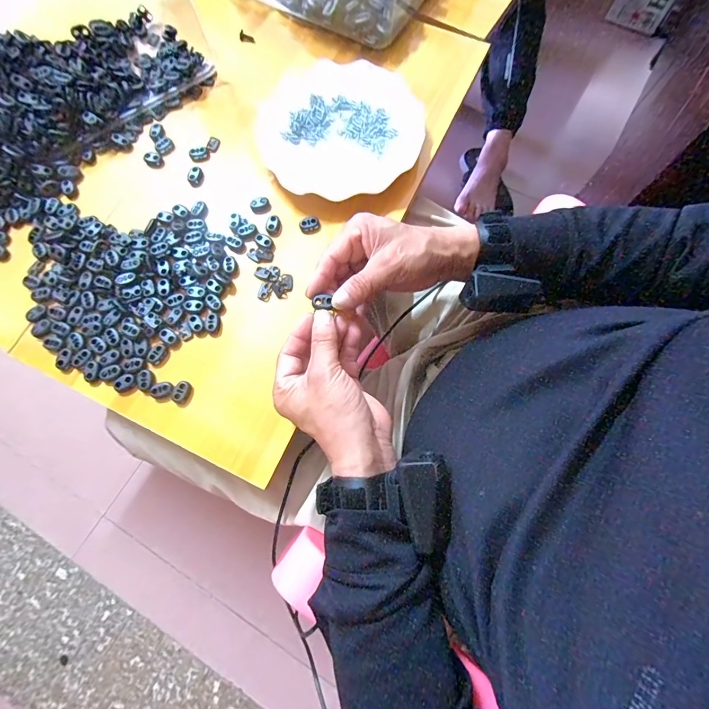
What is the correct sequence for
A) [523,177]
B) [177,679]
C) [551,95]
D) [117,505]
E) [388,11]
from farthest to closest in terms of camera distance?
[551,95] > [523,177] > [117,505] > [177,679] > [388,11]

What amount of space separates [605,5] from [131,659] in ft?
6.88

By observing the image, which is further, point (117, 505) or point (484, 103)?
point (484, 103)

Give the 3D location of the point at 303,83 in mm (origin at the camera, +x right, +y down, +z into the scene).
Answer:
(-62, -329, 456)

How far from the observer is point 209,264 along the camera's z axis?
39.6 cm

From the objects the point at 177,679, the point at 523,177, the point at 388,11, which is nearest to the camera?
the point at 388,11

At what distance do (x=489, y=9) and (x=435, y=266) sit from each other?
45.3 centimetres

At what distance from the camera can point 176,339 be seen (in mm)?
378

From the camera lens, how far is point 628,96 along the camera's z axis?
128.1cm

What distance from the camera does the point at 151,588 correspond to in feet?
2.52

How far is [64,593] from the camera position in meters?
0.78

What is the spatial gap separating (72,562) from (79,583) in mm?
45

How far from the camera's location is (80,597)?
0.78 metres

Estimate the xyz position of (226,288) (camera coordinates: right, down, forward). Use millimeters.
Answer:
(-134, -69, 393)

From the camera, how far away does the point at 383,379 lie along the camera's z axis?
0.48m

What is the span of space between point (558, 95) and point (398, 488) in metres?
1.62

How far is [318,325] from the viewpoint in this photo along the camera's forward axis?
32.4 cm

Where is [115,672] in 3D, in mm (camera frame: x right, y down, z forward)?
(-468, 623, 736)

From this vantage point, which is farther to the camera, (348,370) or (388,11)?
(388,11)

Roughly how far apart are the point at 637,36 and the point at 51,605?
2203 millimetres

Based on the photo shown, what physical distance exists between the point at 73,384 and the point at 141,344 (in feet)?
0.25

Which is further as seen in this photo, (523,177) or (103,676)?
(523,177)

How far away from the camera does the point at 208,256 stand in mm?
399
